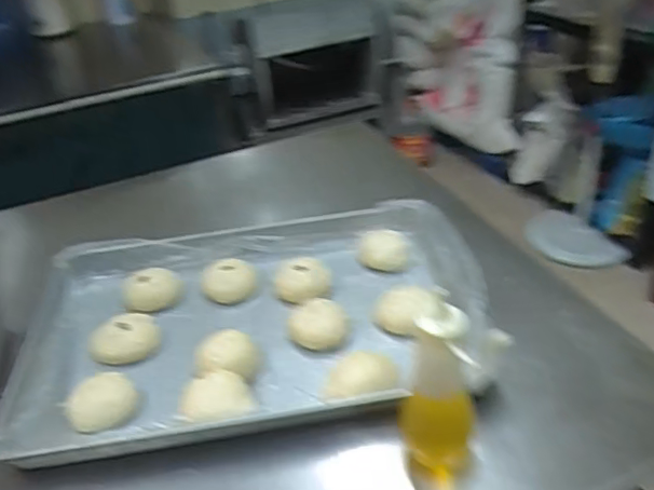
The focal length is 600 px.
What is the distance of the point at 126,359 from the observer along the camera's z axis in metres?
0.85

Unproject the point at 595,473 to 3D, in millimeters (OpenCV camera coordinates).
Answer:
(285, 243, 640)

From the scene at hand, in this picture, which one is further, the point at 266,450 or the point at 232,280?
the point at 232,280

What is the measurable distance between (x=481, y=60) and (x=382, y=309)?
88.04 inches

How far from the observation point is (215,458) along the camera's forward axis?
28.32 inches

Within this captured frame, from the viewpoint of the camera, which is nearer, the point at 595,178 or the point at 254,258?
the point at 254,258

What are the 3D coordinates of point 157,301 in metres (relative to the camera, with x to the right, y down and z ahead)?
(-0.271, 0.090, 0.959)

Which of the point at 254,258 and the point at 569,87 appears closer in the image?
the point at 254,258

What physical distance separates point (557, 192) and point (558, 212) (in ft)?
0.31

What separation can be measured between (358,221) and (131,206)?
0.79 metres

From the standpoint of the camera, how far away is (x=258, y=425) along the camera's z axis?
71.1 centimetres

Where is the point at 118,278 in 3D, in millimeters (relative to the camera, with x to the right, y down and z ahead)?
(-353, 58, 1019)

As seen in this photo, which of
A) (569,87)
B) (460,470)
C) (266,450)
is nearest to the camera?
(460,470)

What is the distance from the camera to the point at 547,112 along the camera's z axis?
8.078 ft

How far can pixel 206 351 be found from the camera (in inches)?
31.38

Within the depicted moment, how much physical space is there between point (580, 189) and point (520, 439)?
1987 mm

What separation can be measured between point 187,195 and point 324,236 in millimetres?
512

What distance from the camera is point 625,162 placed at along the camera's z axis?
2.17m

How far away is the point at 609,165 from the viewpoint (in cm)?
227.8

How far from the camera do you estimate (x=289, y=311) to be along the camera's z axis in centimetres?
89.4

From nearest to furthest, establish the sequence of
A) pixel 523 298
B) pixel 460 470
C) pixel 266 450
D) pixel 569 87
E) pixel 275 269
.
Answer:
pixel 460 470
pixel 266 450
pixel 523 298
pixel 275 269
pixel 569 87

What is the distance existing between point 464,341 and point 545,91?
201.8 centimetres

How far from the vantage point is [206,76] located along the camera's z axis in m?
2.65
